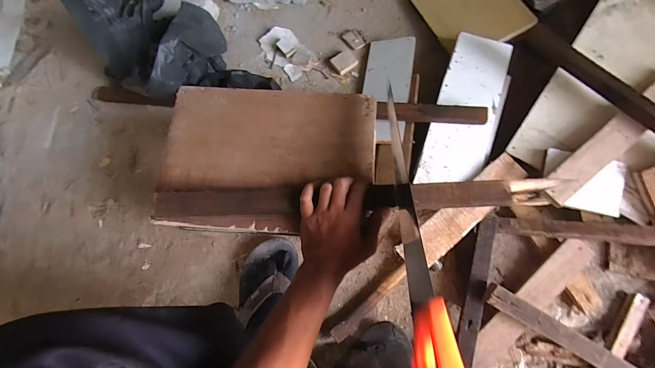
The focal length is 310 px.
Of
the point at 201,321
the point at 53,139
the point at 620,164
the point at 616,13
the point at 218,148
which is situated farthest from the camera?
the point at 53,139

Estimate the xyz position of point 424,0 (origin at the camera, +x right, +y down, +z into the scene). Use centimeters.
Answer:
(24.2, -45.6, 76.8)

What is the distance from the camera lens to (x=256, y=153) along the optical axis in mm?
466

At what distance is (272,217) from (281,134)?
0.426 ft

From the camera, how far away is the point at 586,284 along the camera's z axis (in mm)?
571

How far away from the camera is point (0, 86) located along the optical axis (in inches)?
30.10

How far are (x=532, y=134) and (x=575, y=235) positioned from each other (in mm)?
206

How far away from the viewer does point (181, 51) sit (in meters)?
0.62

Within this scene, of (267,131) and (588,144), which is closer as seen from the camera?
(267,131)

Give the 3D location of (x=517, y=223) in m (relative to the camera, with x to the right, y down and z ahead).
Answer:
(0.367, 0.077, 0.598)

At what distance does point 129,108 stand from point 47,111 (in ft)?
0.66

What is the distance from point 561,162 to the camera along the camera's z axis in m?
0.58

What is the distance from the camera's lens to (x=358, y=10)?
78.8cm

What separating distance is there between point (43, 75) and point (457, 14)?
40.64 inches

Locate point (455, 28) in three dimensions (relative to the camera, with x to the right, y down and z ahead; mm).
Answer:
(298, -362, 718)

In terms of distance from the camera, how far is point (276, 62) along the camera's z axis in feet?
2.48

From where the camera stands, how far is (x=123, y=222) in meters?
0.67

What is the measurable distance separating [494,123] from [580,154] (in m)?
0.15

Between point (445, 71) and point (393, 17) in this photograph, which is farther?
point (393, 17)

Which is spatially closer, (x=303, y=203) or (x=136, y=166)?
(x=303, y=203)

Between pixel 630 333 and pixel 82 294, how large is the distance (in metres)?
1.05

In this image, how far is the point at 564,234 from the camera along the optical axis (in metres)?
0.57

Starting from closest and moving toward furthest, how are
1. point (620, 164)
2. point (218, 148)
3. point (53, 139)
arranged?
point (218, 148)
point (620, 164)
point (53, 139)
